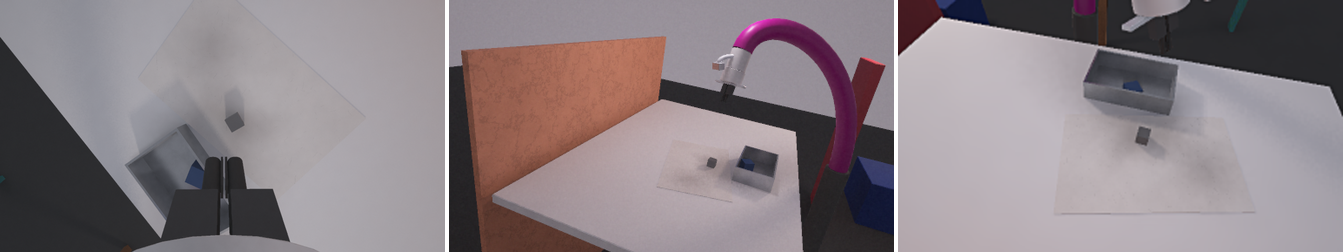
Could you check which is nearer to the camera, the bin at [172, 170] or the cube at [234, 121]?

cube

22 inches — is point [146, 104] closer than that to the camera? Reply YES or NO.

YES.

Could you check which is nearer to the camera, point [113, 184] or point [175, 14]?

point [175, 14]

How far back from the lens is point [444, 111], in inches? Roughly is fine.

12

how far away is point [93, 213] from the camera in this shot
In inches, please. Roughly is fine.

54

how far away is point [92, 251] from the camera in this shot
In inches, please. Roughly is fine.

56

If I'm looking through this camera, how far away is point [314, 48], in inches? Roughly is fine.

13

